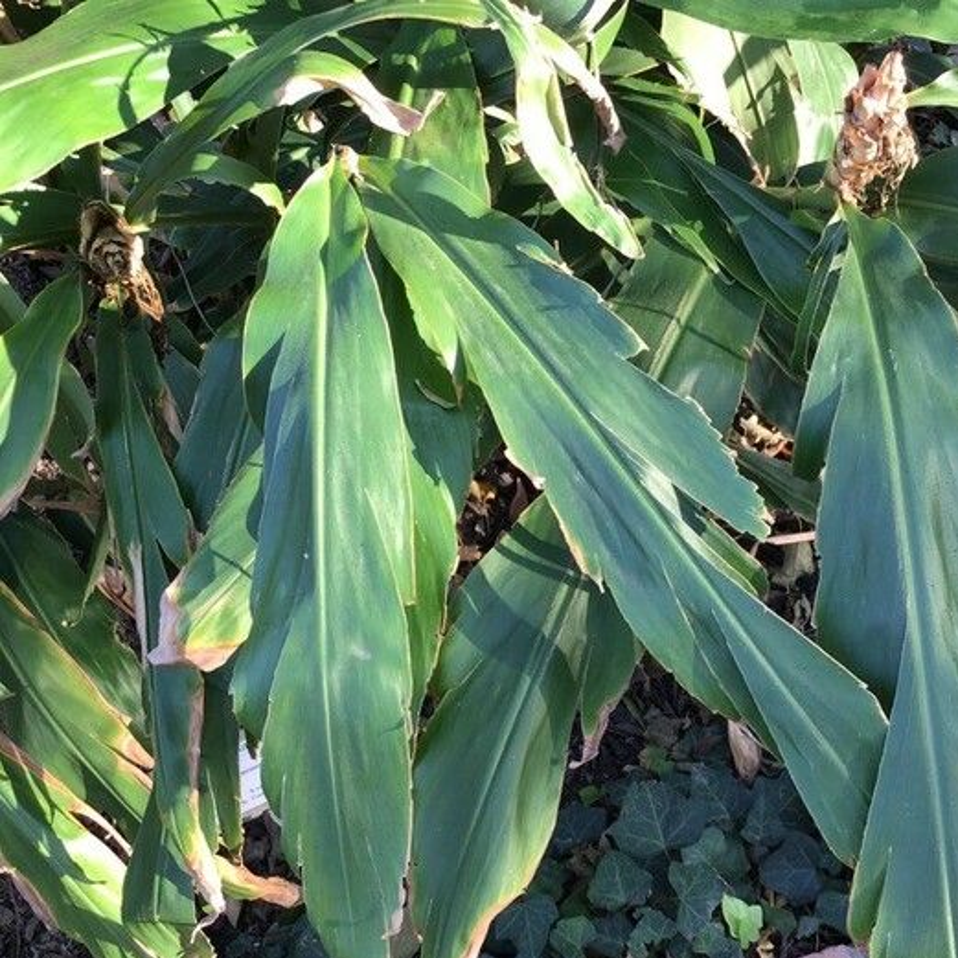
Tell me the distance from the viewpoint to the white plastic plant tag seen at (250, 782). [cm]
approximately 121.9 centimetres
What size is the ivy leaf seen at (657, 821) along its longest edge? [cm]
approximately 7.0 centimetres
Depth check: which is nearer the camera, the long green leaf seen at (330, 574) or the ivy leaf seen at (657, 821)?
the long green leaf
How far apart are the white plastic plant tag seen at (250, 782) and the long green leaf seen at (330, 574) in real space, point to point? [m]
approximately 0.303 metres
